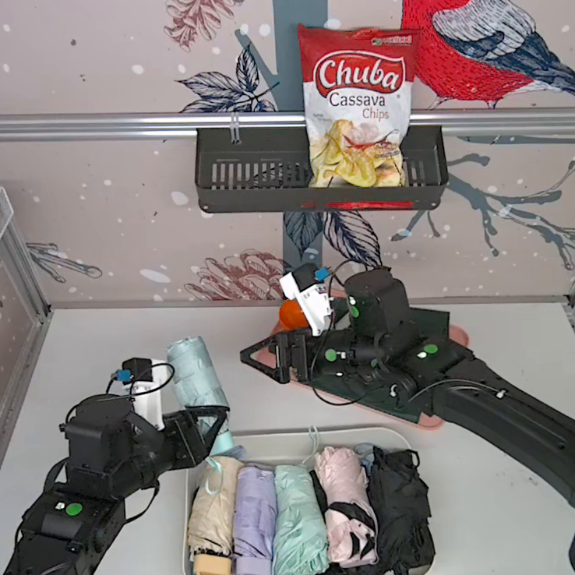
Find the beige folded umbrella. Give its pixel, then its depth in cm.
(216, 496), 83.9 cm
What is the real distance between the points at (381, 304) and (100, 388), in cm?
66.5
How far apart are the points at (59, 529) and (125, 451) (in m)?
0.101
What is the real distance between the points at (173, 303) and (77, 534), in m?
0.779
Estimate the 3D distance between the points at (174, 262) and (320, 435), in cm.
51.9
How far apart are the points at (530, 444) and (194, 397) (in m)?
0.410
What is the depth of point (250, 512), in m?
0.826
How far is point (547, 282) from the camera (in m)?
1.245
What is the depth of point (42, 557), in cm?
52.1
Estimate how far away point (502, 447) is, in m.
0.556
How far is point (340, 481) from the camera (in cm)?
85.4
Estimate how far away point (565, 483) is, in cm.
50.2
